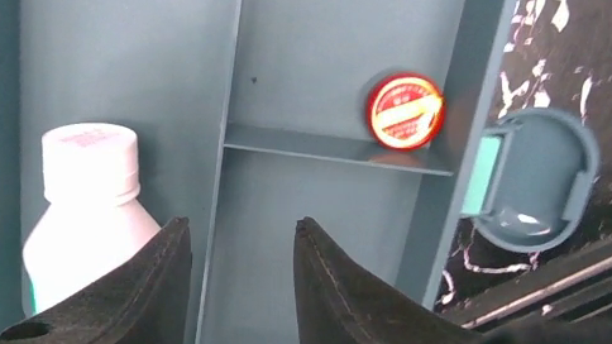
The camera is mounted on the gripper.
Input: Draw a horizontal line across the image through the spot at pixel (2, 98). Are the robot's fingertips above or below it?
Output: Below.
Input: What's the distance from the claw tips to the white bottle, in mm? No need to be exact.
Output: ~50 mm.
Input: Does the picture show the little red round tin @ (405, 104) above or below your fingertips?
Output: Above.
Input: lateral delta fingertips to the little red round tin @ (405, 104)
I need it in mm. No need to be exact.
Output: Right: 55 mm.
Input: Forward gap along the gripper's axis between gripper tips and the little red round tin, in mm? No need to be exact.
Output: ~48 mm.
